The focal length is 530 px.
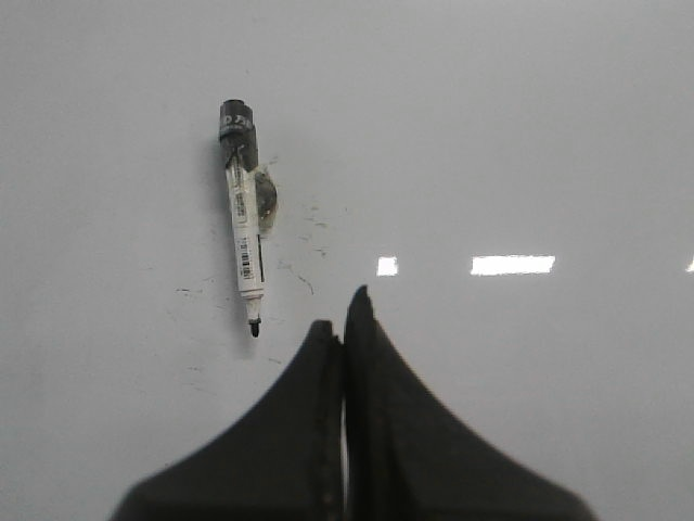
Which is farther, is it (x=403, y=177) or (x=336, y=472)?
(x=403, y=177)

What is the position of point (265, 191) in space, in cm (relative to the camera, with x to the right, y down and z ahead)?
(-4.9, -2.7, 31.7)

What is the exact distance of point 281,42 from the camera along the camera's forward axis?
0.343m

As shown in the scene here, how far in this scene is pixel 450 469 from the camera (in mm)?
66

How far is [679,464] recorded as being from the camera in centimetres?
31.8

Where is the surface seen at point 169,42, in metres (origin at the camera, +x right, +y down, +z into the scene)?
(-0.114, -0.123, 0.341)

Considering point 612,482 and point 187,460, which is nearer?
point 187,460

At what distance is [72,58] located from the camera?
13.30 inches

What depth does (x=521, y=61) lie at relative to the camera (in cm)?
34.4

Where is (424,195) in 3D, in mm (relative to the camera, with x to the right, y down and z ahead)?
(48, -25, 333)

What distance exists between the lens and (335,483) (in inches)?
2.91

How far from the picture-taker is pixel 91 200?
32.8 centimetres

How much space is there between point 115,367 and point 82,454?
5.2 centimetres

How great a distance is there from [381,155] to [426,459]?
0.280 metres

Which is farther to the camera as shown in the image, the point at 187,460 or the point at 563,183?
the point at 563,183

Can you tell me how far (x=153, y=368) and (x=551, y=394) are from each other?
23.9 cm

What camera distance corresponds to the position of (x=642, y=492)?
12.45 inches

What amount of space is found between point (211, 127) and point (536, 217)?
21.1 centimetres

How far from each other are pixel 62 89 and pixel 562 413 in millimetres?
365

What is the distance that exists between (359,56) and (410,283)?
0.149 metres

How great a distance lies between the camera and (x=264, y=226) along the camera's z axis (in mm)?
318
